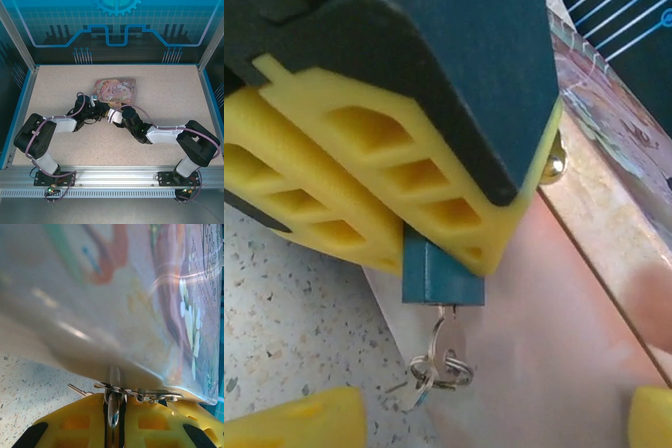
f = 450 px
Checking pixel column 499, row 368 against the pink tin at column 661, row 249, the farther from the camera turns out to be pixel column 499, row 368.
Checking pixel column 642, row 0 against pixel column 342, row 428, the farther from the camera turns out to be pixel column 642, row 0.
Checking pixel column 468, row 269 against pixel column 236, row 406, the farther from the camera turns out to be pixel column 236, row 406.
